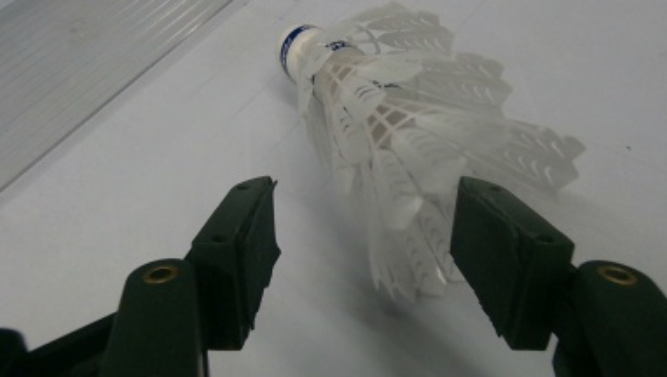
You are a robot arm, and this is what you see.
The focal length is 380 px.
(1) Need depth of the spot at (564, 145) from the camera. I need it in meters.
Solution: 0.146 m, roughly.
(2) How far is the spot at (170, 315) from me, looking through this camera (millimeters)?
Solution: Roughly 60 mm from the viewpoint.
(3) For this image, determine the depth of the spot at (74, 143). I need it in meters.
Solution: Maybe 0.188 m.
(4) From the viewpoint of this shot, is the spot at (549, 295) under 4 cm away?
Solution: no
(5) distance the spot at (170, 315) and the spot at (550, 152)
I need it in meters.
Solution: That's roughly 0.143 m.
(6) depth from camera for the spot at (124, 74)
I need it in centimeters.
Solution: It's 20.9 cm away.
